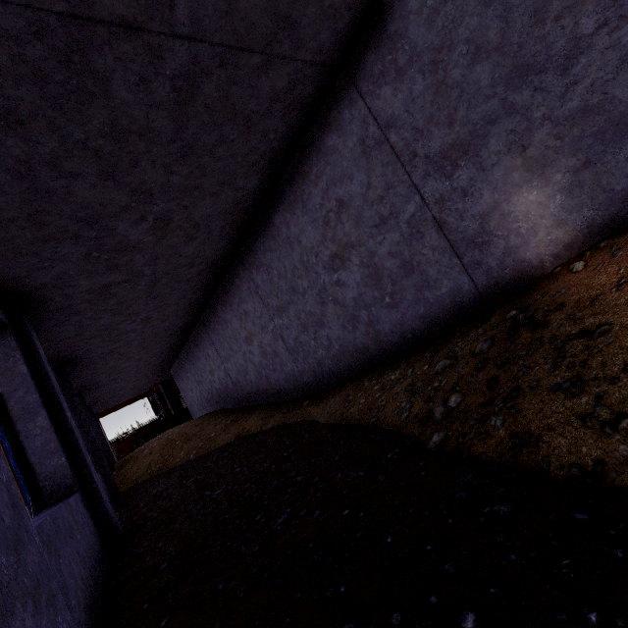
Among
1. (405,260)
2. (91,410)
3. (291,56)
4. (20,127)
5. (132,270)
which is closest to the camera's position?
(20,127)

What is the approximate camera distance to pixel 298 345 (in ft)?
19.9

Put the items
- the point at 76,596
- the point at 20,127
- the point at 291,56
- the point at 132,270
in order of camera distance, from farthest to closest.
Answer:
1. the point at 132,270
2. the point at 291,56
3. the point at 20,127
4. the point at 76,596

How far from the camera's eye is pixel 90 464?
428 cm

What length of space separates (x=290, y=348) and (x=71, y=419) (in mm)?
3588

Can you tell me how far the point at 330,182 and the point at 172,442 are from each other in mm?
9420

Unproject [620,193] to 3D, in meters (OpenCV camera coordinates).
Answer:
(2.15, -0.84, 2.21)

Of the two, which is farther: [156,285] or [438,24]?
[156,285]

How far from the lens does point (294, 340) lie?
611 centimetres

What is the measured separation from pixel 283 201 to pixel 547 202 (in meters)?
3.51

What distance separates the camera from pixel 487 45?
2475mm

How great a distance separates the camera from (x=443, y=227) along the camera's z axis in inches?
127

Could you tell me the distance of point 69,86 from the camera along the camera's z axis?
2.30 m

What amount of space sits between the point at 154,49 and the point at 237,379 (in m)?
7.92

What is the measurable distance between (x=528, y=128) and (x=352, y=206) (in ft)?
6.35

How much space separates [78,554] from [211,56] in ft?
13.8

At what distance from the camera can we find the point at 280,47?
9.31 feet

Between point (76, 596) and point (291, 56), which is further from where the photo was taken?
point (291, 56)

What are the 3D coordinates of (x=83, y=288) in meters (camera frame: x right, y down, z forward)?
(-3.61, -0.39, 4.93)

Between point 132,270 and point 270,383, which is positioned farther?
point 270,383

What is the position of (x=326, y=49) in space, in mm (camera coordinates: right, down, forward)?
(121, -2609, 3098)

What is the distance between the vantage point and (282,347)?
259 inches

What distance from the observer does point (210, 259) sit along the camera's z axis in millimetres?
6242
